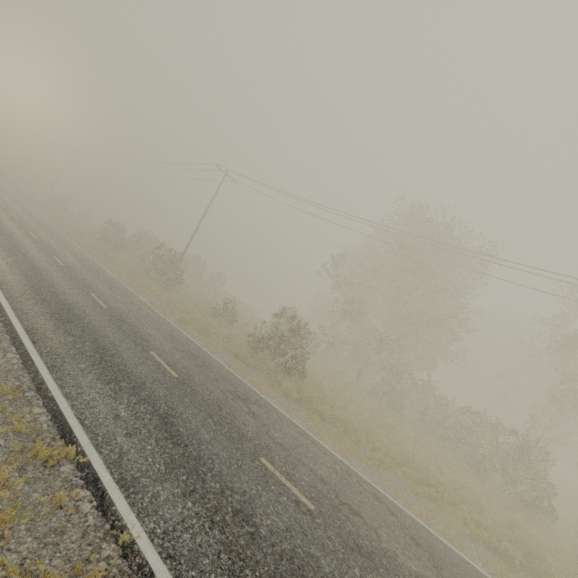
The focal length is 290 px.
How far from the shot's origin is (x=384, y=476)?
426 inches

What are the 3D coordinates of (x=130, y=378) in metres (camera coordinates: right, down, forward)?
(-4.67, 2.65, 8.51)

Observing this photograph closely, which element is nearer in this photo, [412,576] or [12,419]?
[12,419]

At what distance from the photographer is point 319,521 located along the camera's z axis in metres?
6.51

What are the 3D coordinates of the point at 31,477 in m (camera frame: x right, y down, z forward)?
(-4.26, 3.11, 4.78)

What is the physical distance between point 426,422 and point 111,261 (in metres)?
29.1

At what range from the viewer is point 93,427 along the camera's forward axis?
6.18 metres

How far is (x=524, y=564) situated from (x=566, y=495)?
16770mm

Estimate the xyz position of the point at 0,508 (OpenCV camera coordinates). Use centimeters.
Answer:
(-415, 317, 416)

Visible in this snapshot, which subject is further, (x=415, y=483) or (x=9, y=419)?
(x=415, y=483)

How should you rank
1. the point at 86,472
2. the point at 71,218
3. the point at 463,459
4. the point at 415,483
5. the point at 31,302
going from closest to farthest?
the point at 86,472 < the point at 31,302 < the point at 415,483 < the point at 463,459 < the point at 71,218

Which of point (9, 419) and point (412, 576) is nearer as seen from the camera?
point (9, 419)

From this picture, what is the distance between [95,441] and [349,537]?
5.86 metres

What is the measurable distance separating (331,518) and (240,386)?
619 centimetres

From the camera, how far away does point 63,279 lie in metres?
14.1

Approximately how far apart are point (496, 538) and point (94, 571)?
40.3 ft

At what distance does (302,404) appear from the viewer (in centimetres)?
1400

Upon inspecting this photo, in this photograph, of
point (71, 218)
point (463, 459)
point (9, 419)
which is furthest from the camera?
point (71, 218)

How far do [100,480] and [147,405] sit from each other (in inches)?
102

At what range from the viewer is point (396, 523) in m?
7.92

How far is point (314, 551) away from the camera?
568 cm

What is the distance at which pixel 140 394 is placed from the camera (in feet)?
26.3

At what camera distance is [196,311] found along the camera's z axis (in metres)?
22.0
